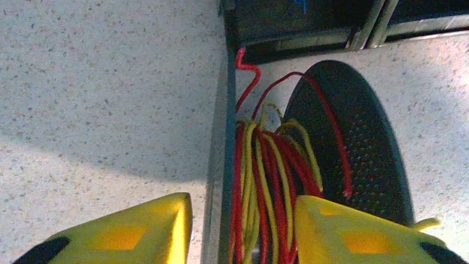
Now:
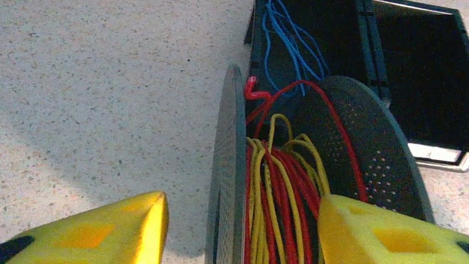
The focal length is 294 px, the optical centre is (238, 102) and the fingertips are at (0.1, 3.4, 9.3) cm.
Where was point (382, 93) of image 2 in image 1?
out of view
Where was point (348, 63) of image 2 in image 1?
out of view
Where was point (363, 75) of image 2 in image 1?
out of view
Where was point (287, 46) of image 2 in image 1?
out of view
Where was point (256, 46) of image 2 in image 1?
out of view
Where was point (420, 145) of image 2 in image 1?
[437, 18]
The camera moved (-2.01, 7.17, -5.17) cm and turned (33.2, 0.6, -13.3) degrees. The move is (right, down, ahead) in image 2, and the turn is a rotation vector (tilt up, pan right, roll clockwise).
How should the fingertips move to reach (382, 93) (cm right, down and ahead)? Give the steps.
In image 1: out of view, so can't triangulate
Estimated depth ≈ 26.6 cm
Right of the camera ≈ 13.2 cm
Down from the camera ≈ -0.8 cm
From the fingertips = (right, down, depth) - fingertips = (13.2, -0.8, 26.6) - (0.1, 3.4, 9.3) = (13.1, -4.2, 17.3) cm
Between the fingers? no
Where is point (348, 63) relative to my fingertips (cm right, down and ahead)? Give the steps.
In image 1: out of view, so can't triangulate
Estimated depth ≈ 31.8 cm
Right of the camera = (x - centre x) × depth / focal length = (348 - 238) × 31.8 / 294 = 11.9 cm
Down from the camera = (y - centre y) × depth / focal length = (63 - 102) × 31.8 / 294 = -4.2 cm
From the fingertips = (right, down, depth) - fingertips = (11.9, -4.2, 31.8) - (0.1, 3.4, 9.3) = (11.8, -7.6, 22.5) cm
Between the fingers? no
